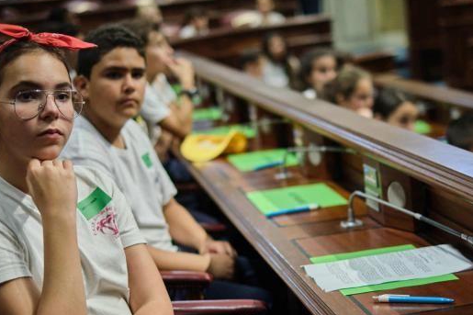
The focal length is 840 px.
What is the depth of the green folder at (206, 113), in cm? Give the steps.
Edge pixels: (193, 113), (222, 113)
Real span across the view ≈ 19.9 cm
Span in pixels = 222 - 193 = 29 px
Depth = focal length · real span / span in pixels = 840 · 19.9 / 29 = 576.4 cm
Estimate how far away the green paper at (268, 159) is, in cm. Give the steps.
Edge pixels: (230, 163), (299, 154)
Real span across the view ≈ 31.9 cm
Span in pixels = √((299 - 230)² + (163 - 154)²) = 70 px
Depth = focal length · real span / span in pixels = 840 · 31.9 / 70 = 382.8 cm
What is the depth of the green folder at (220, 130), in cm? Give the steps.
Edge pixels: (194, 130), (254, 136)
Real span across the view ≈ 34.0 cm
Span in pixels = √((254 - 194)² + (136 - 130)²) = 60 px
Depth = focal length · real span / span in pixels = 840 · 34.0 / 60 = 476.0 cm
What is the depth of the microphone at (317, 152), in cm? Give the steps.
Edge pixels: (276, 179), (351, 149)
Real span across the view ≈ 31.4 cm
Span in pixels = √((351 - 276)² + (179 - 149)²) = 81 px
Depth = focal length · real span / span in pixels = 840 · 31.4 / 81 = 325.6 cm
